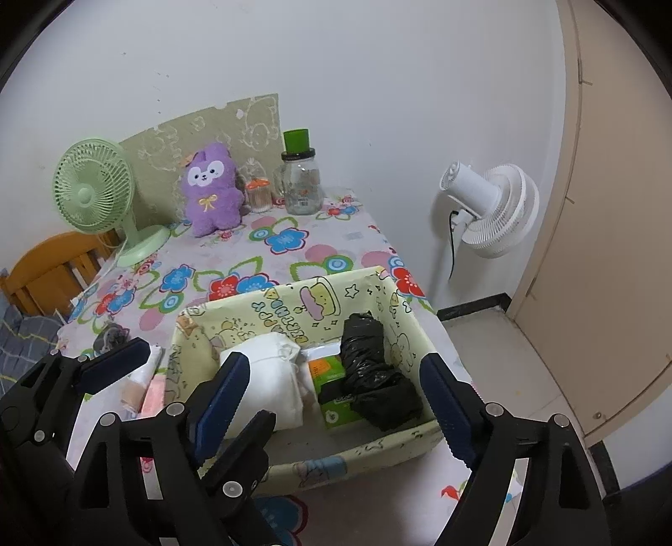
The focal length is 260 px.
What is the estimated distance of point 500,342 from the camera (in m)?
1.08

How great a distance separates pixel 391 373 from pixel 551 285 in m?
1.14

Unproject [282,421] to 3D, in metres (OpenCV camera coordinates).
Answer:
(-0.038, 0.100, 0.174)

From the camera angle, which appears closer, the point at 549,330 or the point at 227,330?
the point at 227,330

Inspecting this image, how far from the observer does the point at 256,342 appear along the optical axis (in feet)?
0.72

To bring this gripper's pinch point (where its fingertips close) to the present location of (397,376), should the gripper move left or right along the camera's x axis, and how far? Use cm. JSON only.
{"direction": "right", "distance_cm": 4.7}

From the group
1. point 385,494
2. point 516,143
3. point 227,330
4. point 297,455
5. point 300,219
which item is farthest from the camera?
point 516,143

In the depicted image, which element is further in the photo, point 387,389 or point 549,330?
point 549,330

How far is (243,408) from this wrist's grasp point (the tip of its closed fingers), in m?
0.10

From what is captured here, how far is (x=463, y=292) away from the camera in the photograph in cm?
108.2

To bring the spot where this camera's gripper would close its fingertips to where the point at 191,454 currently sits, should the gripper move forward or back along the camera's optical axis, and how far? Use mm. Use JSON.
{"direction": "back", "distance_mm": 71}

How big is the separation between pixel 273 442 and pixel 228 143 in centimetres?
62.9

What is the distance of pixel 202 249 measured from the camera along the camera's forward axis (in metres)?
0.48

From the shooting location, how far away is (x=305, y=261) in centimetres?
41.8

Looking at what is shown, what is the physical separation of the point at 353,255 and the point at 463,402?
35.9 cm

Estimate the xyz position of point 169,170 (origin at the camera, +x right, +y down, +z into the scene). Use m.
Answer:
(-0.430, -0.306, 0.524)

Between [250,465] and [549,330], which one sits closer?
[250,465]

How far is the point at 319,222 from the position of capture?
0.52 meters

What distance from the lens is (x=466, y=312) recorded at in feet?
3.96

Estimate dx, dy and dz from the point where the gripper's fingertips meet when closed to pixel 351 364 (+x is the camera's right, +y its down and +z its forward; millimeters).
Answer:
(13, 25, 72)

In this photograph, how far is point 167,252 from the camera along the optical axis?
1.612 feet

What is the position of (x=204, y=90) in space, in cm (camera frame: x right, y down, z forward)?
(-30.7, -46.8, 42.2)

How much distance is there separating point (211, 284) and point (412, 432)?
37.1cm

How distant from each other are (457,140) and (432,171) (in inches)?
5.20

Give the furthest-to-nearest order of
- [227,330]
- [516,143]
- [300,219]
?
[516,143]
[300,219]
[227,330]

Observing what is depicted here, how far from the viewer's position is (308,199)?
525 millimetres

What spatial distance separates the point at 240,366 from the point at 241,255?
1.234 ft
